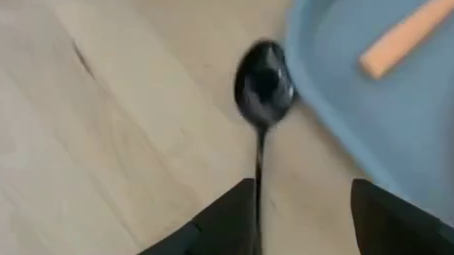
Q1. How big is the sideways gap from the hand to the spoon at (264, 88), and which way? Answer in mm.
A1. 19 mm left.

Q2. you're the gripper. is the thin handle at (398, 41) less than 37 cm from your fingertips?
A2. Yep.

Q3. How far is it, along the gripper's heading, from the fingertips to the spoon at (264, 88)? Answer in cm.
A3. 12.8 cm.

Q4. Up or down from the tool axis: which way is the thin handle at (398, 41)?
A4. Up.

